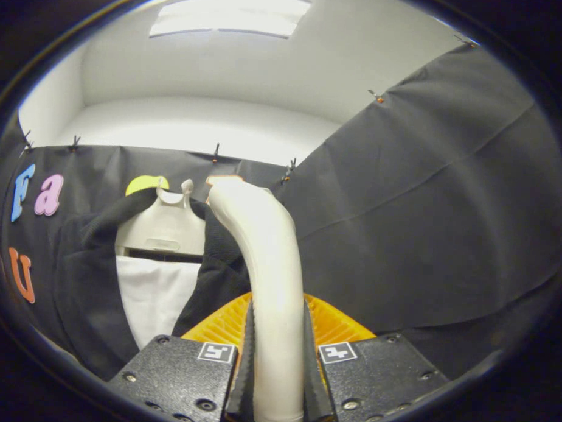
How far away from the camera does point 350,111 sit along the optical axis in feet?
5.281

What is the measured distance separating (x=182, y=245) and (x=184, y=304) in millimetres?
89

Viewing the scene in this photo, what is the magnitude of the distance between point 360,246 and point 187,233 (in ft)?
1.304

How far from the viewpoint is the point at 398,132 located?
395 millimetres

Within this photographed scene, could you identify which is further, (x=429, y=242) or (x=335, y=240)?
(x=335, y=240)

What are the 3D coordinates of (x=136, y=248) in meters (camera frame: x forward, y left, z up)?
(0.198, 0.188, -0.055)

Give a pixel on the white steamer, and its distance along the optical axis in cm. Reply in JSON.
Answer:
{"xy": [268, 278], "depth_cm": 10.9}

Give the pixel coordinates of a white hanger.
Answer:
(162, 226)

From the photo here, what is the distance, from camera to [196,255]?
0.232 metres

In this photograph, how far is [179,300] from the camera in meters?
0.183

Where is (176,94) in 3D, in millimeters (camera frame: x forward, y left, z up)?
(1233, 930, 1186)

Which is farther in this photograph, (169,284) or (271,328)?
(169,284)

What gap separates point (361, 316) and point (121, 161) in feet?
3.505

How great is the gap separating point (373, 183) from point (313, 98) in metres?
1.506

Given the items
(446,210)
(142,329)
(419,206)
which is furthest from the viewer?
(419,206)

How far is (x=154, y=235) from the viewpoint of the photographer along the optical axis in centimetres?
22.1

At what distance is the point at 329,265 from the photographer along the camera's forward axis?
0.540 m

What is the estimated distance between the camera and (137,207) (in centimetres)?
23.2

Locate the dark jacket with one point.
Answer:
[89, 278]

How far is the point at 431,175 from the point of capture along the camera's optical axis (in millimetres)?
313
